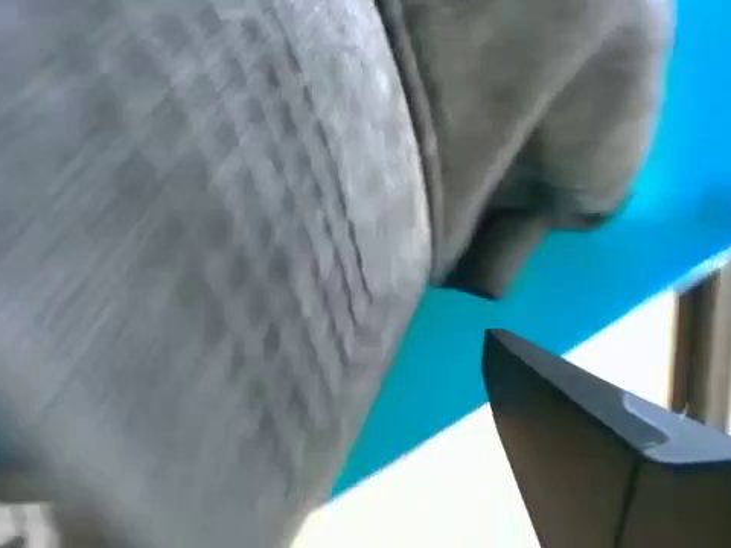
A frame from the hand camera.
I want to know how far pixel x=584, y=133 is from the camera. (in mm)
Maybe 126 millimeters.

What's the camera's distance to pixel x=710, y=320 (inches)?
About 9.6 inches from the camera.

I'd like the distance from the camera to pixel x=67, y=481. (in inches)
That's 1.3 inches.

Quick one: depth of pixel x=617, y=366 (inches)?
Roughly 8.9 inches from the viewpoint.

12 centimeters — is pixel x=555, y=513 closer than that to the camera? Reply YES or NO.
YES.

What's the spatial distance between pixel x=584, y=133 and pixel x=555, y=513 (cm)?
Estimated: 9.1 centimeters.

